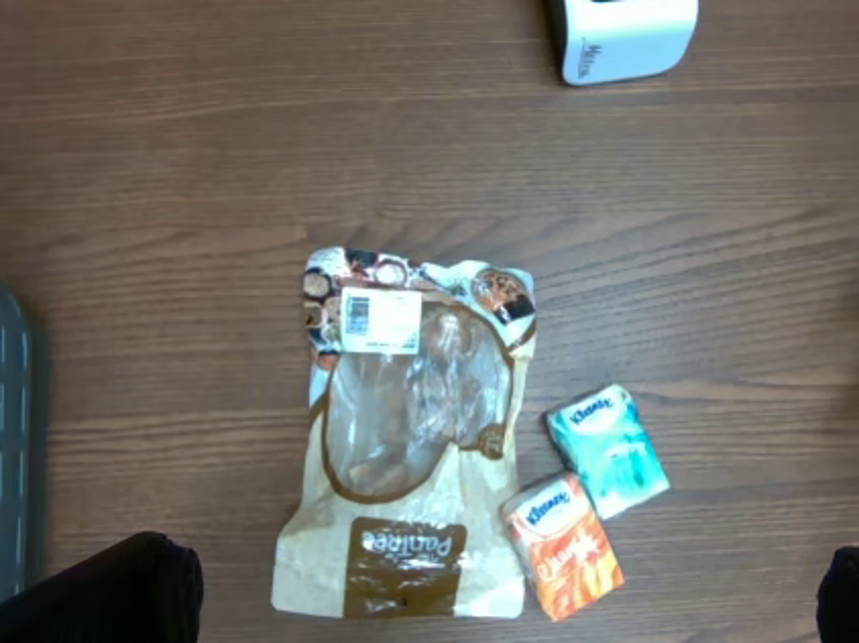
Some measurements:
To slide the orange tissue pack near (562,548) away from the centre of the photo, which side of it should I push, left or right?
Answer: left
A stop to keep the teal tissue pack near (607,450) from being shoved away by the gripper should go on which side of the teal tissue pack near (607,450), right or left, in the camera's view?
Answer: right
